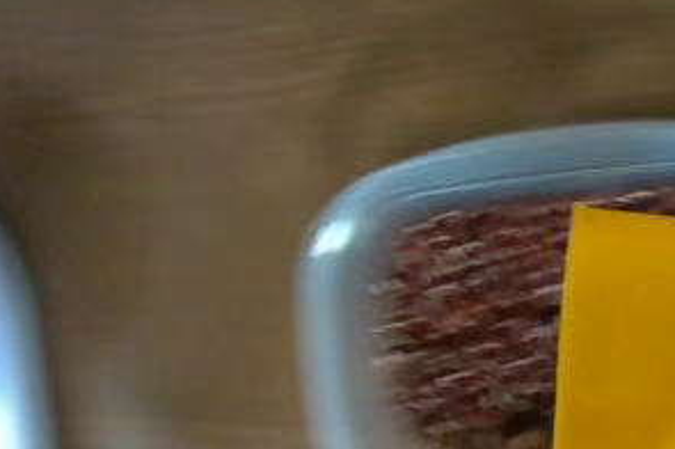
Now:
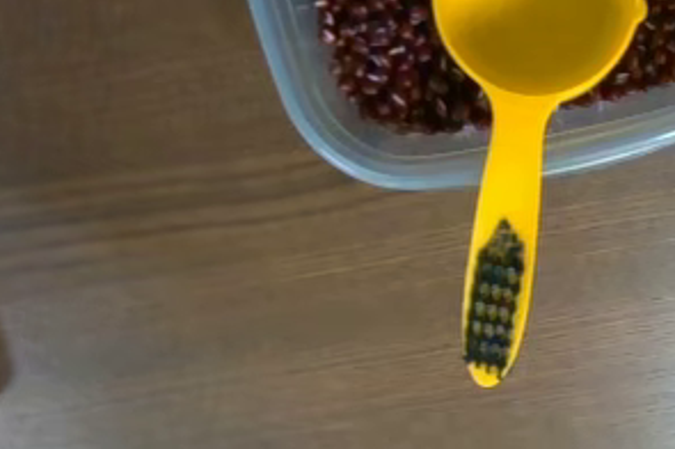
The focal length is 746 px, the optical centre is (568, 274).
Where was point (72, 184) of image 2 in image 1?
[194, 426]
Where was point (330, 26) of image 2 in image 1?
[403, 346]
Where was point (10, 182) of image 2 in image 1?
[150, 414]
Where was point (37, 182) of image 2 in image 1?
[169, 419]
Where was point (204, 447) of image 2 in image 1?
out of view
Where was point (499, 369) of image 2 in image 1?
out of view
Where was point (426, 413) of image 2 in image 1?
out of view
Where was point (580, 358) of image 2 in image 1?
out of view
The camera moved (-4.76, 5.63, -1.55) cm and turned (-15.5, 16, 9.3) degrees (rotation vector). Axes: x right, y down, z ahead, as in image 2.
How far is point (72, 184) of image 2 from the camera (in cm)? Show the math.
Match in image 1: (194, 426)
Lens distortion: small
With the camera's turn undone = (194, 426) rotated by (15.5, -16, -9.3) degrees = (-78, 318)
Shift in x = -78 - 72 = -150 px
Pixels from centre = -78 - 568 = -646 px
Depth = (focal length * move right - pixels from centre * move ahead) / shift = (746 * (-4.76) - (-646) * (-1.55)) / (-150) = (-3550.96 - 1001.3) / (-150) = -4552.26 / (-150) = 30.3 cm
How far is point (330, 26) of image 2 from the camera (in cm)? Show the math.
Match in image 1: (403, 346)
Lens distortion: small
With the camera's turn undone = (403, 346) rotated by (15.5, -16, -9.3) degrees = (160, 186)
Shift in x = 160 - 330 = -170 px
Pixels from centre = 160 - 568 = -408 px
Depth = (focal length * move right - pixels from centre * move ahead) / shift = (746 * (-4.76) - (-408) * (-1.55)) / (-170) = (-3550.96 - 632.4) / (-170) = -4183.36 / (-170) = 24.6 cm
